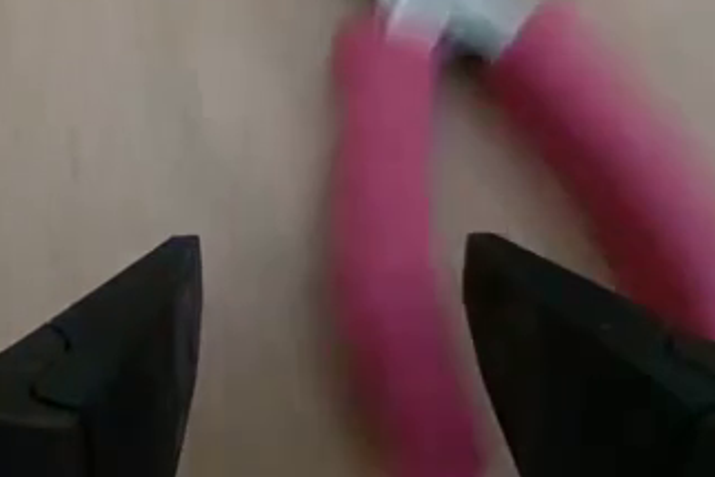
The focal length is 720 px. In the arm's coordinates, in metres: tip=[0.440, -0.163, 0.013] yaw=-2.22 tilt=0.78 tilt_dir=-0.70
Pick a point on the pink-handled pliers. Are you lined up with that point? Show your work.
Pink-handled pliers: pixel (387, 158)
Going straight down, the gripper lands at: (329, 270)
Error right in the image ≈ 0.010 m
Error up in the image ≈ 0.017 m
Image right, in the arm's axes = (cos(yaw), sin(yaw)) = (cos(-2.22), sin(-2.22)) = (-0.605, -0.797)
Image up, in the arm's axes = (-sin(yaw), cos(yaw)) = (0.797, -0.605)
Move = error right * image right + error up * image up = 0.010 * (-0.605, -0.797) + 0.017 * (0.797, -0.605) = (0.007, -0.018) m
New position = tip + move = (0.440, -0.163) + (0.007, -0.018) = (0.447, -0.181) m
Length of the move = sqrt(0.007^2 + (-0.018)^2) = 0.019 m
Lined up (within 0.02 m)? 0.019 < 0.02, so yes
